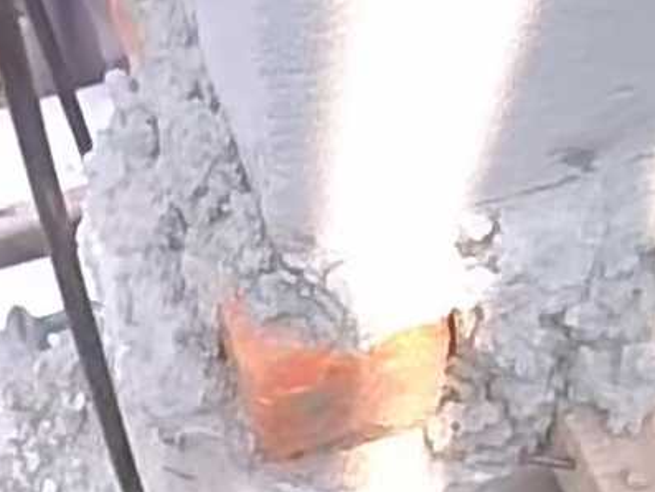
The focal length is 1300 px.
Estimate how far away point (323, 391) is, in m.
0.334
